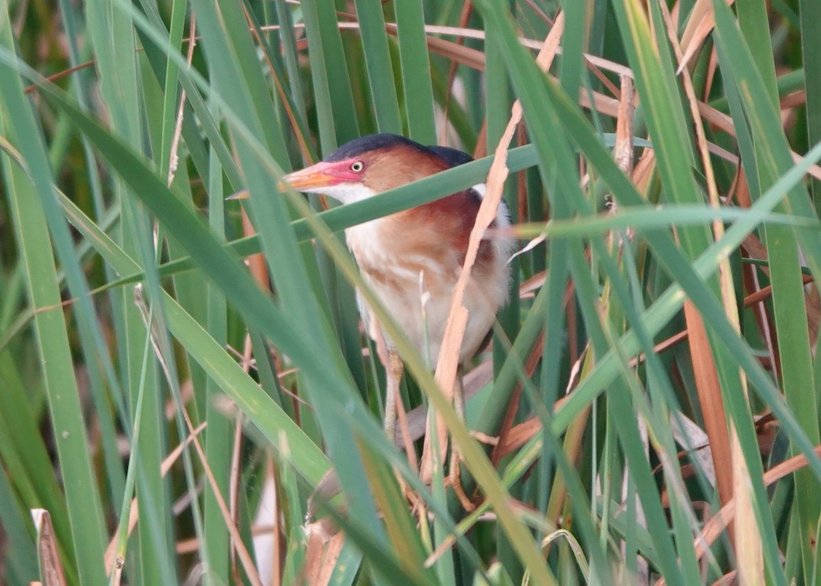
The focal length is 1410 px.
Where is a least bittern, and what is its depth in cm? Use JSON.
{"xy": [414, 247], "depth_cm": 64.6}
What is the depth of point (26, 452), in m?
0.592
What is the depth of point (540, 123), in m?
0.369
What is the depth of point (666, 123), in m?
0.399
